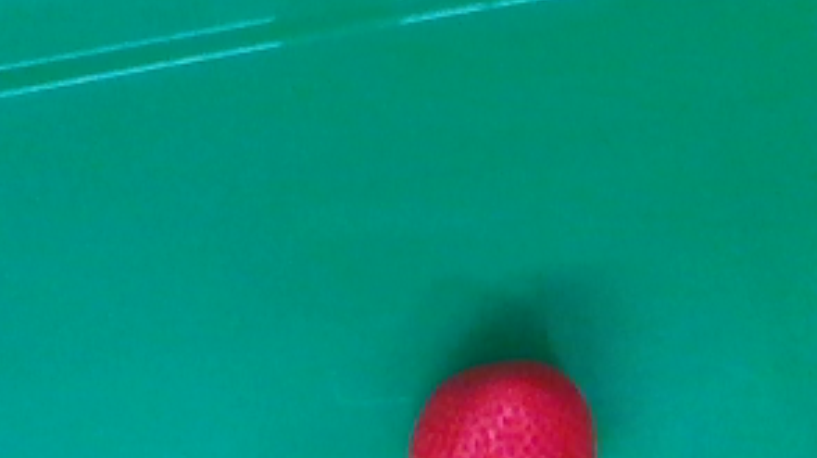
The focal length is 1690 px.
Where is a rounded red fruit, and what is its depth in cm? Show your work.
Position in the image: (507, 428)
Edges: (409, 452), (596, 452)
Size in pixels = 596 − 409 = 187 px
True size ≈ 5.0 cm
Distance from the camera = focal length × true size ÷ size in pixels = 1690 × 5.0 ÷ 187 = 45.2 cm
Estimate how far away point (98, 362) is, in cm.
49.4
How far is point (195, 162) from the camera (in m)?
0.486
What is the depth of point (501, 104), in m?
0.480
